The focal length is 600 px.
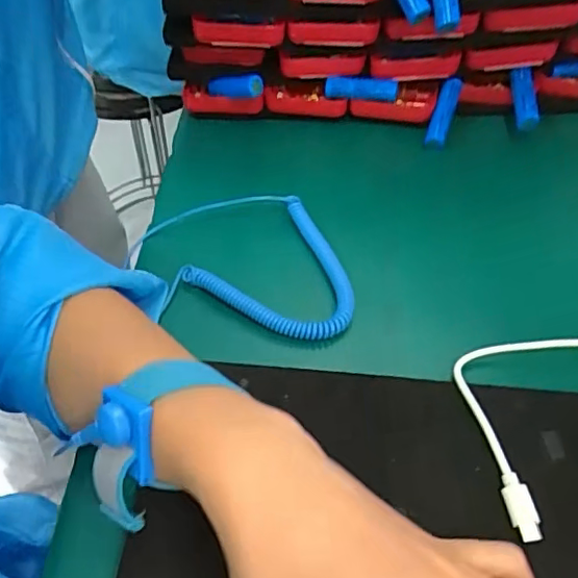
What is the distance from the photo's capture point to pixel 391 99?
0.444 m

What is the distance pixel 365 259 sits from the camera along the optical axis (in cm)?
42.0

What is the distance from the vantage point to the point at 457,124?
46.0 cm

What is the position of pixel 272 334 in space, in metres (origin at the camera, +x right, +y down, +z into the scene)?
(-0.010, 0.026, 0.333)

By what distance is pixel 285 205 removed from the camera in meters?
0.382

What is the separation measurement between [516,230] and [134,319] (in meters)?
0.271

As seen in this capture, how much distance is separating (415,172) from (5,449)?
0.601m

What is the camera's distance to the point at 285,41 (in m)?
0.423

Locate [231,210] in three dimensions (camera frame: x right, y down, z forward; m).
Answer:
(-0.037, -0.049, 0.386)

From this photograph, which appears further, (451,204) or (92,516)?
(451,204)

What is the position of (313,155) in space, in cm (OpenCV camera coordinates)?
(1.8, -10.0, 46.3)

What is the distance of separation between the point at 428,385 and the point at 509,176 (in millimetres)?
202

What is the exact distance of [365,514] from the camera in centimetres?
18.7

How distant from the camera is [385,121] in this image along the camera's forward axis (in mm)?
454

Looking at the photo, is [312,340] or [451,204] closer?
[312,340]

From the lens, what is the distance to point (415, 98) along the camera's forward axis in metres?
0.454

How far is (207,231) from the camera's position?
1.280ft

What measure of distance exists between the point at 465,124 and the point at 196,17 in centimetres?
20.7

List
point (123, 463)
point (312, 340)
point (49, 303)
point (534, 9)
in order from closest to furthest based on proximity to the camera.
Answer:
point (123, 463) → point (49, 303) → point (312, 340) → point (534, 9)

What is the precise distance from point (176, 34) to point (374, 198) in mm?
180

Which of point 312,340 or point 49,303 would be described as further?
point 312,340

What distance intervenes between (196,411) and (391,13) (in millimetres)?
308

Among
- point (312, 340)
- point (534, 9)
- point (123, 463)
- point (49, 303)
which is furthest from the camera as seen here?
point (534, 9)
